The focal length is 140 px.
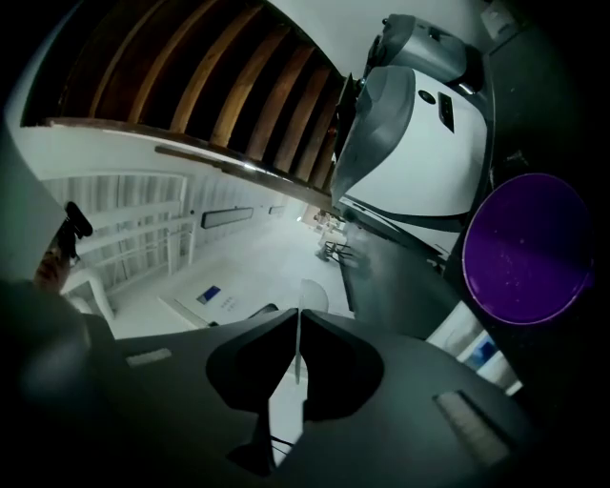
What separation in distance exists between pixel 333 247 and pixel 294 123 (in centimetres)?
276.7

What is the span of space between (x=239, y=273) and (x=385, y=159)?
6.615 feet

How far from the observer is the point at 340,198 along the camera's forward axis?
568mm

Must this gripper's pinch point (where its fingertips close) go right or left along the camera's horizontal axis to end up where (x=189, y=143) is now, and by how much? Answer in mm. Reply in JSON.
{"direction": "left", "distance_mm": 640}

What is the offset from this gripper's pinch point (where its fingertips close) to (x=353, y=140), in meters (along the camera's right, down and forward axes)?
(0.146, -0.320, 0.228)

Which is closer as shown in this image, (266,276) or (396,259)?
(396,259)

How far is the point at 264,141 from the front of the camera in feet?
2.992

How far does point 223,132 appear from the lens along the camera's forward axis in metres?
0.722

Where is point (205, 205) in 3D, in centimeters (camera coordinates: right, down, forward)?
(-135.4, -47.5, 178.2)

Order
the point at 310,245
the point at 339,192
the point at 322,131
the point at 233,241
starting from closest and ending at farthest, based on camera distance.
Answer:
the point at 339,192, the point at 322,131, the point at 233,241, the point at 310,245

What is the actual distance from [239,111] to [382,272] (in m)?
2.095

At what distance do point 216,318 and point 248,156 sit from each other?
1412 mm

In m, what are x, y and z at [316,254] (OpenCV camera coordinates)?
(0.368, 0.363, 3.499)

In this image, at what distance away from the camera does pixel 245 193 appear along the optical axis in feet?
8.789

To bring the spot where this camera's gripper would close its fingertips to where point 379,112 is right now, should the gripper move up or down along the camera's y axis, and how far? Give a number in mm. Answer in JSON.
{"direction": "up", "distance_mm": 345}

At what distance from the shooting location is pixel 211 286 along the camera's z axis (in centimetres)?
144.7

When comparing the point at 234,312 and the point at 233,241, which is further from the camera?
the point at 233,241

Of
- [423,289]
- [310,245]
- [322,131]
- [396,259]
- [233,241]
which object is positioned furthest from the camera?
[310,245]

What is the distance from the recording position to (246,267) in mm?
2045

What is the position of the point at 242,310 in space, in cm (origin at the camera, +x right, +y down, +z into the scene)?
(-62.1, 74.6, 136.1)

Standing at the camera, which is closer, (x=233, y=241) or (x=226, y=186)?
(x=226, y=186)

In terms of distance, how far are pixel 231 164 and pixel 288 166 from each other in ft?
2.382

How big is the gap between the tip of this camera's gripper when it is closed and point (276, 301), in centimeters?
175.1

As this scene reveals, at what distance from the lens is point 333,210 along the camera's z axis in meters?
1.461

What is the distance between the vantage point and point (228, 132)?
2.376 ft

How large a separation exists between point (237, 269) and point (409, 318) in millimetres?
2060

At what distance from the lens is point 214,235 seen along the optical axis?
2.290 metres
